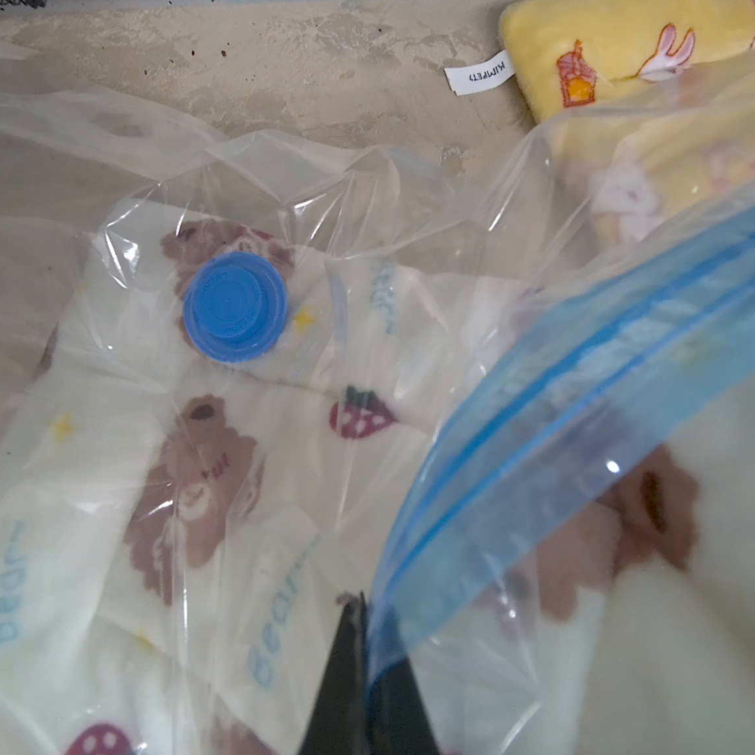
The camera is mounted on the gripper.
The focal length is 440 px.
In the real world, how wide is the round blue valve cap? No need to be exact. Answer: ~5 cm
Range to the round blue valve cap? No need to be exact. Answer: ~23 cm
